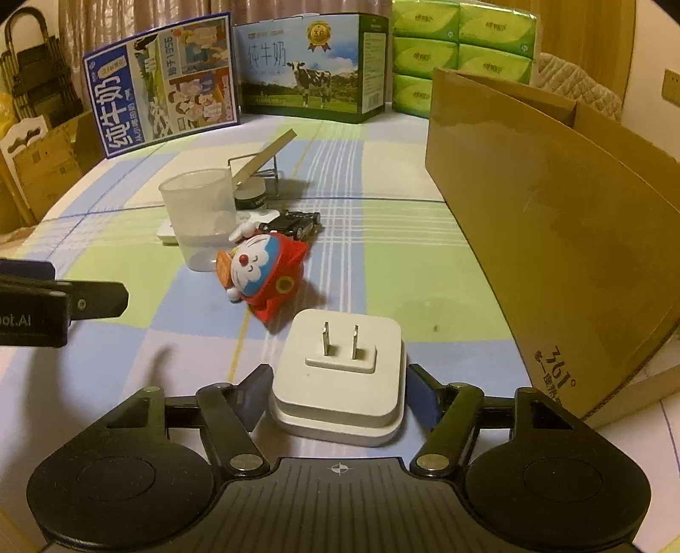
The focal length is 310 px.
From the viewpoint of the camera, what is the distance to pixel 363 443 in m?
0.12

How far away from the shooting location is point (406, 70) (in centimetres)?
47.2

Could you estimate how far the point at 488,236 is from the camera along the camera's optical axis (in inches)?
8.23

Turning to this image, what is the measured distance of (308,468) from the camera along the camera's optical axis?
0.06m

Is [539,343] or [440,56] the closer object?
[539,343]

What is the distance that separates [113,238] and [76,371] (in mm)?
167

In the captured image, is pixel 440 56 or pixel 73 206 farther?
pixel 440 56

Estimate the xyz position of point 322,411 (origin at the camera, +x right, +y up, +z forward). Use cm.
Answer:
(-0.6, -4.4, 11.4)

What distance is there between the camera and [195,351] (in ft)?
0.58

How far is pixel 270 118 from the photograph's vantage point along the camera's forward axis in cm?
51.9

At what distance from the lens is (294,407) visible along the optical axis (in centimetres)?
11.5

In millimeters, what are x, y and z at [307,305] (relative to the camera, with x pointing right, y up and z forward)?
(-20, -7, 204)

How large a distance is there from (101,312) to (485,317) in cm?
22.2

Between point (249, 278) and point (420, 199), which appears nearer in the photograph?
point (249, 278)

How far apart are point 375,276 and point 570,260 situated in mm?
133

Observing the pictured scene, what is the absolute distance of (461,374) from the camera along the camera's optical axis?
16.5 centimetres

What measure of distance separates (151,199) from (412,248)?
0.990 ft
